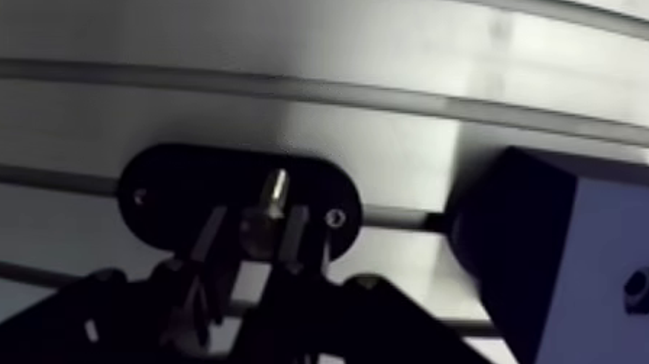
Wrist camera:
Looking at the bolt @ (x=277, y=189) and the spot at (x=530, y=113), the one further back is the spot at (x=530, y=113).
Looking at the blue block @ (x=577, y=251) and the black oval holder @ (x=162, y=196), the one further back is the black oval holder.
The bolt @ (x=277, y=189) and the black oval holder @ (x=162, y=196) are two inches apart.
